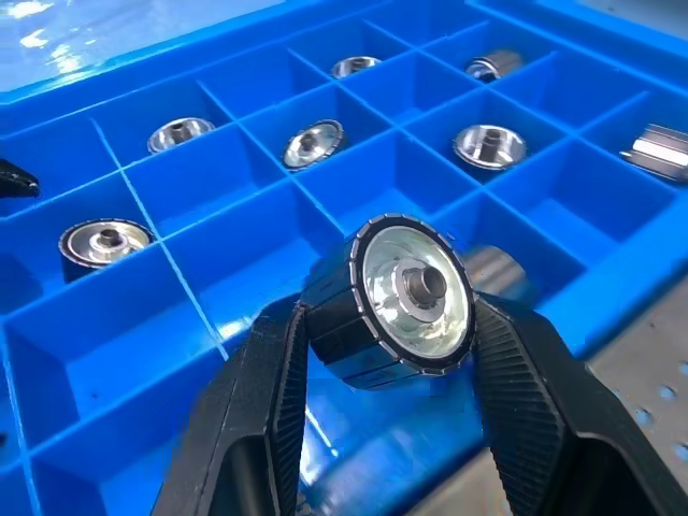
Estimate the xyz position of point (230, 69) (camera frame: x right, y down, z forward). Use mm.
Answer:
(-60, -105, 235)

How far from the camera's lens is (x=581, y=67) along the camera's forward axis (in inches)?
8.29

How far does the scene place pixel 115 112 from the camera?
212 millimetres

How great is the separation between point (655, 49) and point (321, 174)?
0.160m

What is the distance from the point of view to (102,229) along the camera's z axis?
178 millimetres

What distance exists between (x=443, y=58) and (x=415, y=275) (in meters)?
0.200

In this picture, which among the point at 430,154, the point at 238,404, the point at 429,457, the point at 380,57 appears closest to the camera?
the point at 238,404

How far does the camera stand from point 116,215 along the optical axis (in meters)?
0.195

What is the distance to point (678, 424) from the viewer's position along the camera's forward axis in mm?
143

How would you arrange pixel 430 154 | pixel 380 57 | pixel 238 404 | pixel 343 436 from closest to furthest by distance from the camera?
1. pixel 238 404
2. pixel 343 436
3. pixel 430 154
4. pixel 380 57

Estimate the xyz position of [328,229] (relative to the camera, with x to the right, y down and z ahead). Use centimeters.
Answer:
(-0.4, -1.2, 17.4)

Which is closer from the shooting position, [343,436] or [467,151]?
[343,436]

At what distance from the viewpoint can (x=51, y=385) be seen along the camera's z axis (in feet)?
0.489

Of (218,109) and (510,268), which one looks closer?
(510,268)

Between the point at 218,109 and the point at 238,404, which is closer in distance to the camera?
the point at 238,404

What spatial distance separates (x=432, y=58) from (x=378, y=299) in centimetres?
18.7

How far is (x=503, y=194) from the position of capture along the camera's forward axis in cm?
17.6

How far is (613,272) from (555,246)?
0.021 metres

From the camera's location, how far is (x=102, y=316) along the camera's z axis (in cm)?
16.5

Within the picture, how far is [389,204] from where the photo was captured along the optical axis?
8.34 inches

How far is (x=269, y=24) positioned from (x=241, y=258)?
5.44 inches

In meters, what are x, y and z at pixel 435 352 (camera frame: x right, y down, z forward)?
(0.020, 0.019, 0.084)

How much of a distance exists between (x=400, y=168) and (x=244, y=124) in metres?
0.080
